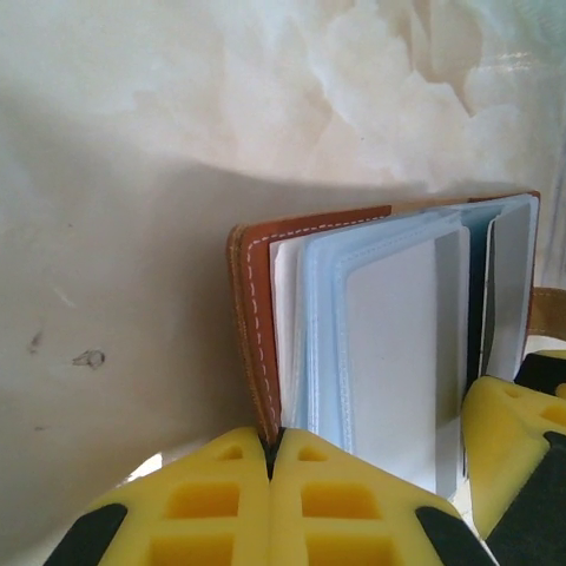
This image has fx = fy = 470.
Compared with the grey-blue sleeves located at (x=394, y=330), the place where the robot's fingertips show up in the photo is lower.
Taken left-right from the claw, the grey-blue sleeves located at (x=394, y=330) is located 3cm right.
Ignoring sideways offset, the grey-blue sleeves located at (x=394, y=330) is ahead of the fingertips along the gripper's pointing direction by 3cm.
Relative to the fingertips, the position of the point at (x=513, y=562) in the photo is lower.
